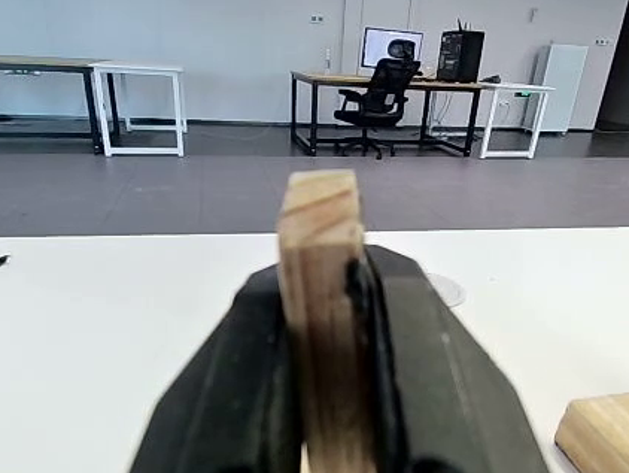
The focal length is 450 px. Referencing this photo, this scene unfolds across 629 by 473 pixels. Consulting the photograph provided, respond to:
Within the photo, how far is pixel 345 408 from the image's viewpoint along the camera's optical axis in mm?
74

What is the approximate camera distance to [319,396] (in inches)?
2.90

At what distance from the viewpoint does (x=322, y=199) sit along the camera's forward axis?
79 mm

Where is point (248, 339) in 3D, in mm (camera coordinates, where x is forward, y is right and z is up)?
(67, -10, -15)

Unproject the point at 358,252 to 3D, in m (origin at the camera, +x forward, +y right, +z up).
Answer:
(0.067, 0.007, -0.002)

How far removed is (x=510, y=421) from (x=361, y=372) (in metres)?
0.023

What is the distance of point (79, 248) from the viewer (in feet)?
1.174

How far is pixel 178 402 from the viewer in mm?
60

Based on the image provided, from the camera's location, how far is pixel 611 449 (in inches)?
7.39

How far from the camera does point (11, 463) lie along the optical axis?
0.182 meters

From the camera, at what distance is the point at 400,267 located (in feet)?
0.255

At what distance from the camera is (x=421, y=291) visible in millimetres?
72

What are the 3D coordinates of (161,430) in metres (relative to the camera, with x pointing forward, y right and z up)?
(0.059, -0.020, -0.026)
